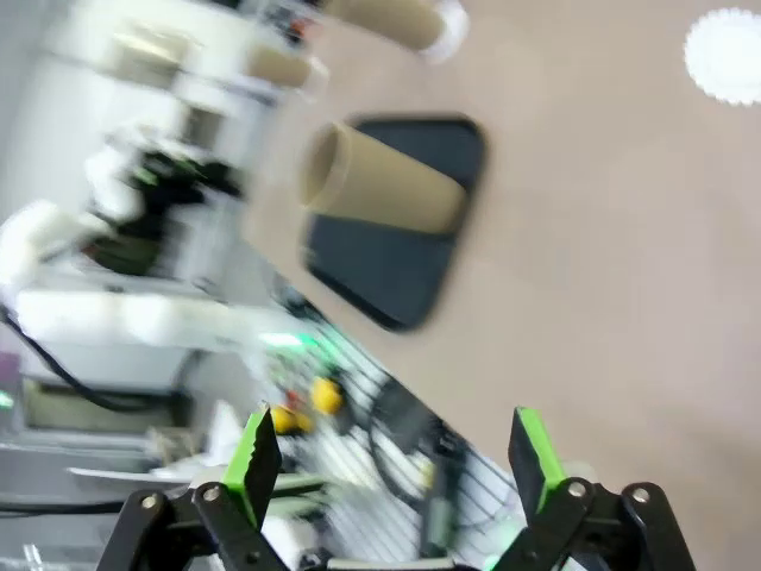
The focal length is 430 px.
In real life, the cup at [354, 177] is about 16.9 cm long.
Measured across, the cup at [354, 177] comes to 7.3 cm.
